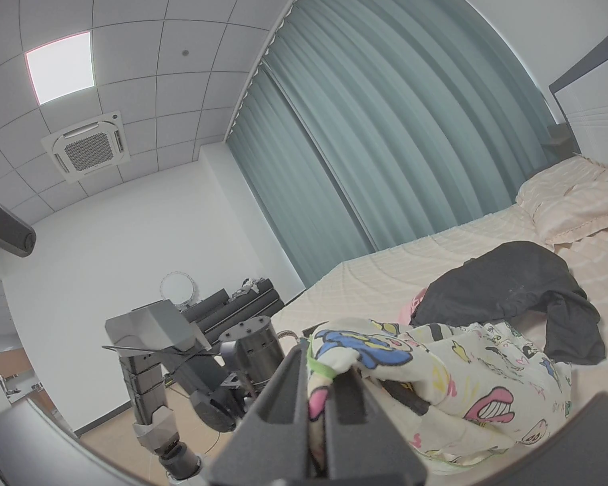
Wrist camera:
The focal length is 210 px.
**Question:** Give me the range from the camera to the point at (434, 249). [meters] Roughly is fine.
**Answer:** 1.0 meters.

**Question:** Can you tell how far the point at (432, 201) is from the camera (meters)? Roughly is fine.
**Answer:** 1.4 meters.

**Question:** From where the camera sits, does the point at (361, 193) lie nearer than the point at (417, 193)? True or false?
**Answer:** False.

